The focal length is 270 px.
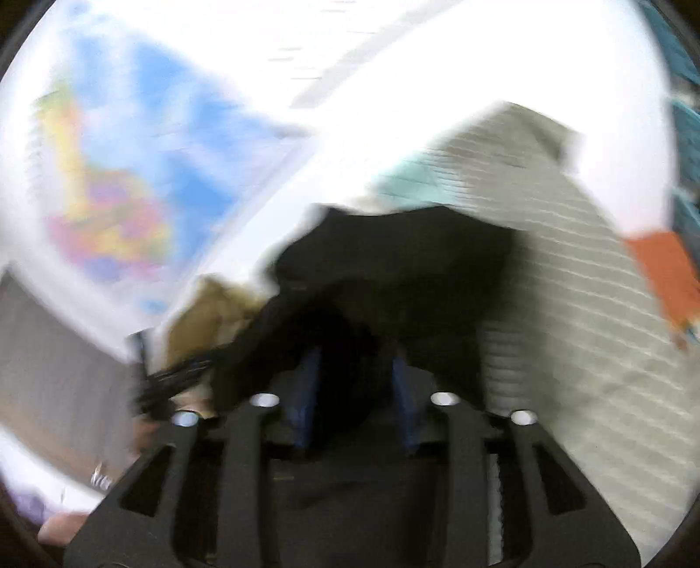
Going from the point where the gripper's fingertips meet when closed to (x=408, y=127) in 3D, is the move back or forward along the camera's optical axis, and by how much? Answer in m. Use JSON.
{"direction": "forward", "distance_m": 0.138}

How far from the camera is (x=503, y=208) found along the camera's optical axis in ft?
0.684

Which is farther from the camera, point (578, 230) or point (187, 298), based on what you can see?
point (187, 298)

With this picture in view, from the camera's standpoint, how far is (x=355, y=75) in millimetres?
230

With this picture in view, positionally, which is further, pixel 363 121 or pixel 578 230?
pixel 363 121

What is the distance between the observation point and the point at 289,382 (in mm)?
87

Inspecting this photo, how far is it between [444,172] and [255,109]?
0.796 feet

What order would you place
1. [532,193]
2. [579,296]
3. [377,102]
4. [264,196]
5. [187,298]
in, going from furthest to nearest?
[187,298] > [264,196] > [377,102] > [532,193] > [579,296]

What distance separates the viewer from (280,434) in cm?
6.5

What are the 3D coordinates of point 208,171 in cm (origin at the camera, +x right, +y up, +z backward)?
(-21.2, 17.4, -33.6)

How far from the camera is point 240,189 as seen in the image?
362mm

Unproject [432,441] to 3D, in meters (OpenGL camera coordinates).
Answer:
(0.022, -0.042, -0.062)

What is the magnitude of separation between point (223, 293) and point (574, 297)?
1.845ft

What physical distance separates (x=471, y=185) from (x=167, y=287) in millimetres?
694

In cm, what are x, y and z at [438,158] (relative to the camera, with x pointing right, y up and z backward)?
(10.0, 14.8, -27.3)

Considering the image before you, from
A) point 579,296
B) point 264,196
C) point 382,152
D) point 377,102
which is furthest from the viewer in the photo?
point 264,196

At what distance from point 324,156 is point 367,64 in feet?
0.434

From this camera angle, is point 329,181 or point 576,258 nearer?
point 576,258

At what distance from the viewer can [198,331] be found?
0.456m

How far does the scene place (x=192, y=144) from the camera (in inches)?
11.77

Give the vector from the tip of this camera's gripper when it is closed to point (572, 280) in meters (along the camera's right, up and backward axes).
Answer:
(0.151, 0.041, -0.010)

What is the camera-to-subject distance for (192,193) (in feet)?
1.205

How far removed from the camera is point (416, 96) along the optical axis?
238 mm

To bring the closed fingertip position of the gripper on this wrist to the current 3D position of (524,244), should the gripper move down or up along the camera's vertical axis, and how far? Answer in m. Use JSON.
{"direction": "up", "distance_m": 0.071}

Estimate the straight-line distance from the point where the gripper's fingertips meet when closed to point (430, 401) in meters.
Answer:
0.059

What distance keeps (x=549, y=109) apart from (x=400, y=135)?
19.5 centimetres

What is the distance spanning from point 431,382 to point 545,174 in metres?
0.227
